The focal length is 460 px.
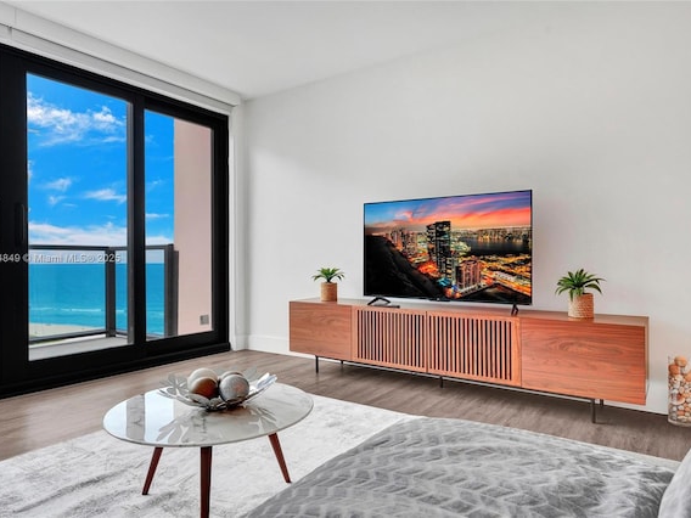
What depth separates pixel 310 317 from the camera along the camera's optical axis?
3660 mm

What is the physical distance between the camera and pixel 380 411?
273 centimetres

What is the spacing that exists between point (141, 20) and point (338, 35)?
1.37m

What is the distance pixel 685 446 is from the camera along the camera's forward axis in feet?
7.23

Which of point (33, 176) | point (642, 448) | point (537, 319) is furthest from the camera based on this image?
point (33, 176)

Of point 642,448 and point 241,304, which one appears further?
point 241,304

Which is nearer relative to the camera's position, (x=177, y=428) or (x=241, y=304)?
(x=177, y=428)

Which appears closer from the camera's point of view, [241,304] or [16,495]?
[16,495]

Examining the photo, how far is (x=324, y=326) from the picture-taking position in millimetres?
3588

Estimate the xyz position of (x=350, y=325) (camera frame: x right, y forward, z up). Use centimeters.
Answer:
(4, 346, -50)

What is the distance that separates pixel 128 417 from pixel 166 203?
3403 millimetres

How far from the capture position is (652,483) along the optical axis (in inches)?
33.2

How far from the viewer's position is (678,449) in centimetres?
219

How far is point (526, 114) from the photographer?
3.15 metres

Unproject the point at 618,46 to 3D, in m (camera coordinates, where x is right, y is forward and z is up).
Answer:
(1.70, 2.83, 1.32)

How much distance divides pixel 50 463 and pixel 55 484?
9.5 inches

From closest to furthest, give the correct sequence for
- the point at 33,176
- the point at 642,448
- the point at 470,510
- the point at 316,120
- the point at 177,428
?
the point at 470,510, the point at 177,428, the point at 642,448, the point at 33,176, the point at 316,120

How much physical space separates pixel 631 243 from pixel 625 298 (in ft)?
1.11

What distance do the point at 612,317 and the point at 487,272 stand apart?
76 centimetres

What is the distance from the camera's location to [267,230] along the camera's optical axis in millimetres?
4605

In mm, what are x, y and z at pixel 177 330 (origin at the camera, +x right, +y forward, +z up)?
(-1687, 4638, -713)

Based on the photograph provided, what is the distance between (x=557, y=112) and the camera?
9.94 ft

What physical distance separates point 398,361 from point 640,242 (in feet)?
5.62
